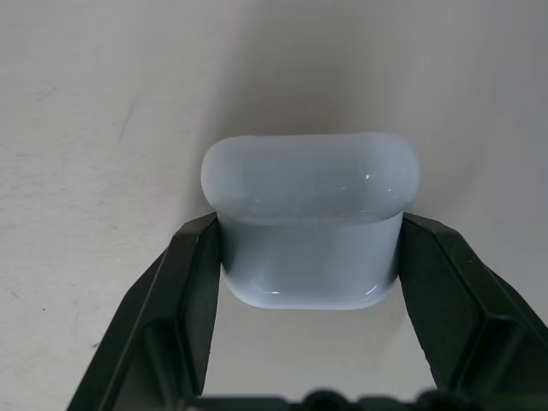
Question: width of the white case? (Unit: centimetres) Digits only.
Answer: 4.7

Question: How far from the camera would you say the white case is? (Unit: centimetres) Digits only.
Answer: 8.1

